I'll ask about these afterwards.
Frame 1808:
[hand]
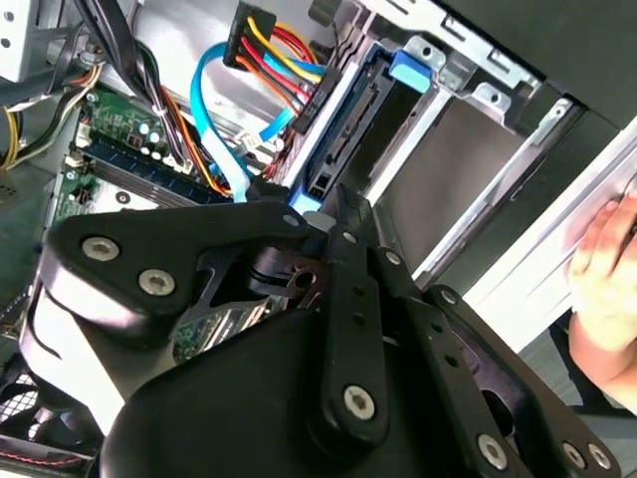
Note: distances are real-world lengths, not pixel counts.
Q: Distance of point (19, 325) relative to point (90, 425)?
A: 0.131 m
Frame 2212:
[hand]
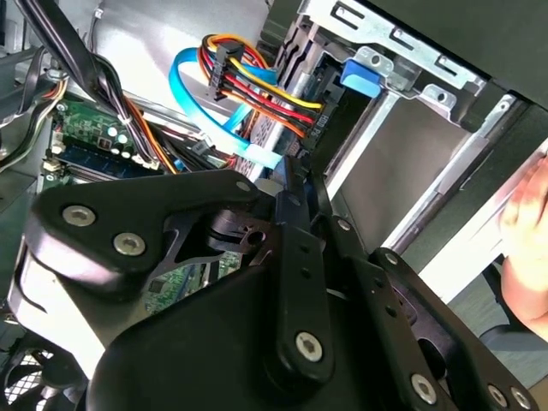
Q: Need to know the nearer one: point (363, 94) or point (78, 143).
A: point (363, 94)
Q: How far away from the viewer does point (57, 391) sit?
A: 0.305 m
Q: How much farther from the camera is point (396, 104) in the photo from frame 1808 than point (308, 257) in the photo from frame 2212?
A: 0.080 m
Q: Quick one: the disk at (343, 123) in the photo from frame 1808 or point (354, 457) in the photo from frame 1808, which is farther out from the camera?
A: the disk at (343, 123) in the photo from frame 1808
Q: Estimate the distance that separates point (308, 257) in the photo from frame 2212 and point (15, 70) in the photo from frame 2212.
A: 0.226 m
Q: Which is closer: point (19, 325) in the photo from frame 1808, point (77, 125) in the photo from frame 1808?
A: point (77, 125) in the photo from frame 1808
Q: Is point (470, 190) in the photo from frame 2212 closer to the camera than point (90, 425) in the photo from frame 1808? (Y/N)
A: Y
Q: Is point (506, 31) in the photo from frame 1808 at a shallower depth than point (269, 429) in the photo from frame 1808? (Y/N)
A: N
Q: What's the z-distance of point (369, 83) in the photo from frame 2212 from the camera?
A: 0.138 m
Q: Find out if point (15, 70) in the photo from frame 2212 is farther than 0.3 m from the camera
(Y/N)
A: N
